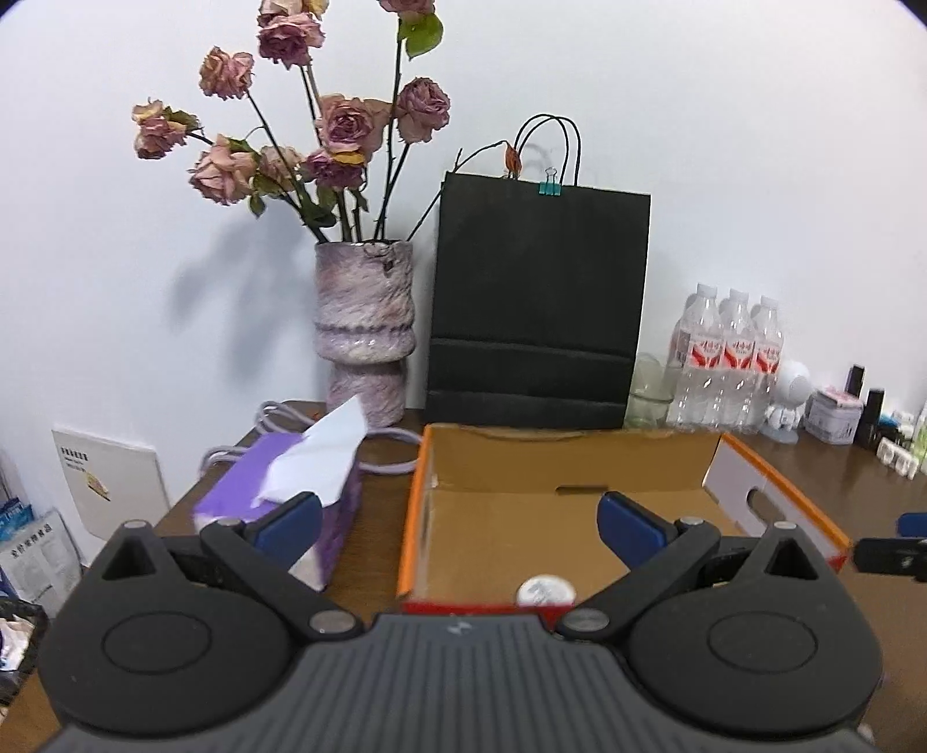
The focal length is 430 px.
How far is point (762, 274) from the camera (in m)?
0.573
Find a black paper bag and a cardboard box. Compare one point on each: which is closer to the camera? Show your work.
Black paper bag: at (539, 281), depth ≈ 49.7 cm
Cardboard box: at (500, 503), depth ≈ 41.6 cm
Depths: 41.6 < 49.7
Answer: cardboard box
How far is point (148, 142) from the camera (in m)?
0.337
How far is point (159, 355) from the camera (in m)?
0.666
